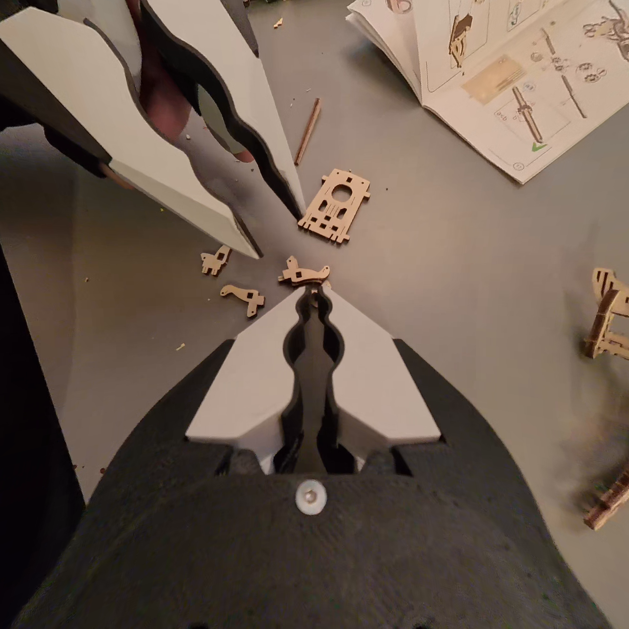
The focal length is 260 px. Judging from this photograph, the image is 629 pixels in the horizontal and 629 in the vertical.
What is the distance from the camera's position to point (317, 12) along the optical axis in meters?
0.217

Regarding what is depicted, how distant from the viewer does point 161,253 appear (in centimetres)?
17.3

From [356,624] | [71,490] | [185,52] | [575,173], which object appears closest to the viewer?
[356,624]

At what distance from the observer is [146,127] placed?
97 mm

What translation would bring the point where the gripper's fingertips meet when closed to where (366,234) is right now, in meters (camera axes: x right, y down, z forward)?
(0.033, -0.036, 0.015)

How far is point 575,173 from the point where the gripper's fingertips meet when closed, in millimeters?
181

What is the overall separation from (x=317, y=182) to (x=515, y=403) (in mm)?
176

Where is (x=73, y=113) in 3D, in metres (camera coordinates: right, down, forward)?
(-0.081, -0.067, 0.089)

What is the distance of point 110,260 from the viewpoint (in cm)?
17.4

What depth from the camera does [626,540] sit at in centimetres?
12.1

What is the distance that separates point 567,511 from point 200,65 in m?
0.254

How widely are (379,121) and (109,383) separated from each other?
24.5 cm

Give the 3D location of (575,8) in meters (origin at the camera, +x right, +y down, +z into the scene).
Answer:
(0.189, -0.222, 0.191)

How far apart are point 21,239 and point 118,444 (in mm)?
159

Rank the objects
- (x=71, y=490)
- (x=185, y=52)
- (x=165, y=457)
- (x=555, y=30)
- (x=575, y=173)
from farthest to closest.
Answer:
(x=555, y=30) > (x=575, y=173) > (x=71, y=490) > (x=185, y=52) > (x=165, y=457)

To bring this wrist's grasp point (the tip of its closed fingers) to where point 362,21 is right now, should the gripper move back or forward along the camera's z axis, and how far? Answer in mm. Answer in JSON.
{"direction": "forward", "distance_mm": 30}

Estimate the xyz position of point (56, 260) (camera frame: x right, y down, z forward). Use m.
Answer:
(-0.172, -0.036, 0.177)

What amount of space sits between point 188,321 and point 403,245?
0.460ft

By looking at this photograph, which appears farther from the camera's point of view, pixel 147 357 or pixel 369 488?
pixel 147 357

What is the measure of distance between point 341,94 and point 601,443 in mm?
265

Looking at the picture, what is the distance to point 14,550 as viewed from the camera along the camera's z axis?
0.139 m

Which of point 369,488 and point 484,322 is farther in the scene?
point 484,322

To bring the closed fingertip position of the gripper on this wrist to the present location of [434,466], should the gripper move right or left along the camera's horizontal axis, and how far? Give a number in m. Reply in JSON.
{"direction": "right", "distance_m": 0.026}

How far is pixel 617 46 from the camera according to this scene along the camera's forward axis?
0.184m

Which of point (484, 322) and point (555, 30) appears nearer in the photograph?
point (484, 322)

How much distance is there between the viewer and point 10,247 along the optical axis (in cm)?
18.1

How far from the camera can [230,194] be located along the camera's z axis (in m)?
0.181
